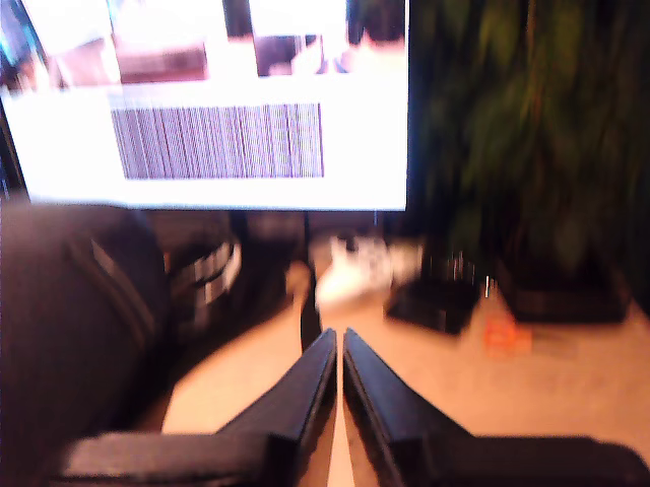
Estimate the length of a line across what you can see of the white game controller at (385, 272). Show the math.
Real span ~ 12.4 cm
Opposite edges: (325, 272), (418, 272)
Span in the image = 418 - 325 = 93 px
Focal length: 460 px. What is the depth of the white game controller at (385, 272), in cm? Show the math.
Depth = focal length * real span / span in the image = 460 * 12.4 / 93 = 61.3 cm
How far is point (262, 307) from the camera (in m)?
0.577
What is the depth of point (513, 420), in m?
0.406
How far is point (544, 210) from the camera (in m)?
0.511
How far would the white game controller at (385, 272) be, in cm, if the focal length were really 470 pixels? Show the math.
Depth = focal length * real span / span in the image = 470 * 12.4 / 93 = 62.7 cm
